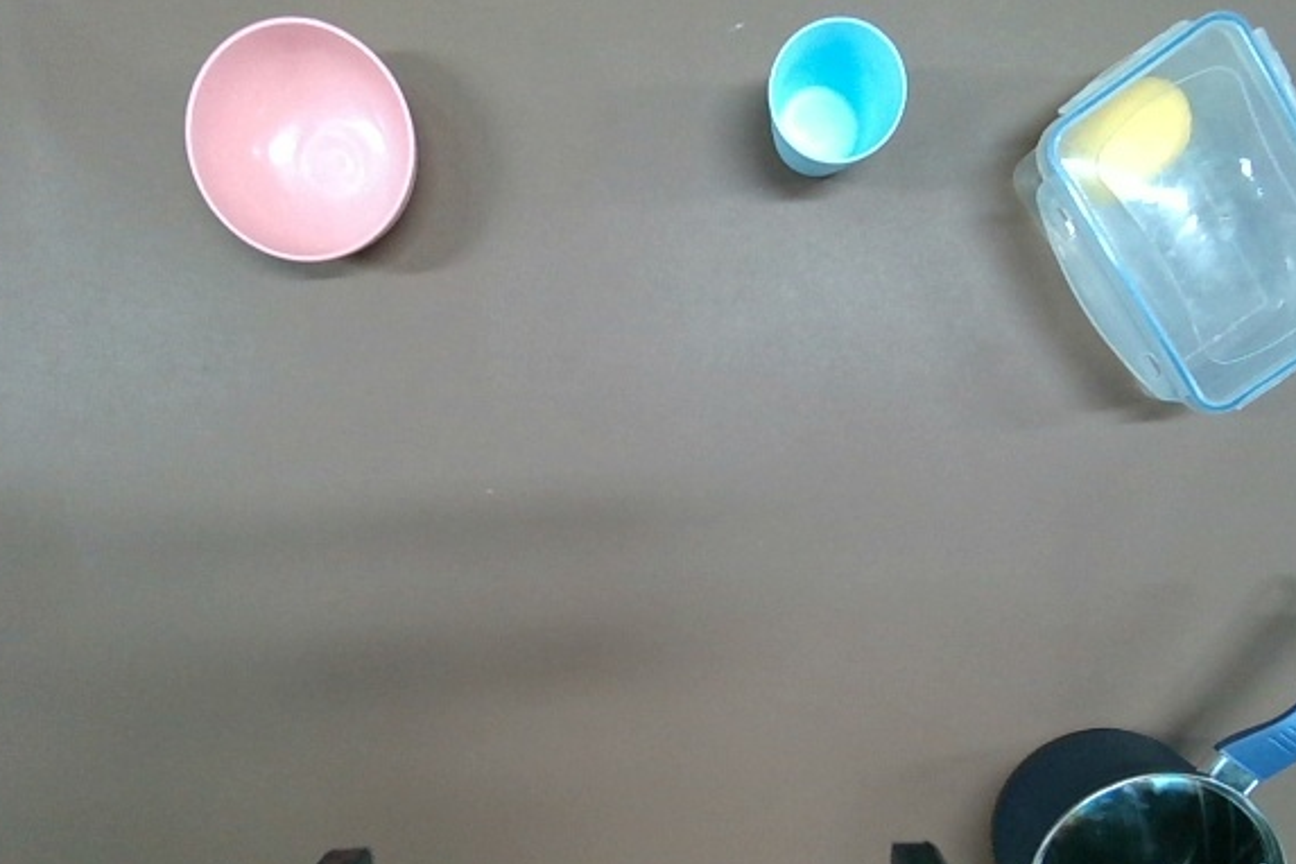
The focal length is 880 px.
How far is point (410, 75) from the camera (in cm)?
55.5
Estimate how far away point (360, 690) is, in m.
0.632
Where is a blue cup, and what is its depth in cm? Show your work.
Pixel: (837, 75)
Edges: (770, 97), (905, 97)
Apparent size = 905 - 770 = 135 px
Physical size: about 8.3 cm
Depth = focal length * physical size / apparent size = 880 * 8.3 / 135 = 54.1 cm
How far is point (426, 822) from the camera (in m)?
0.651
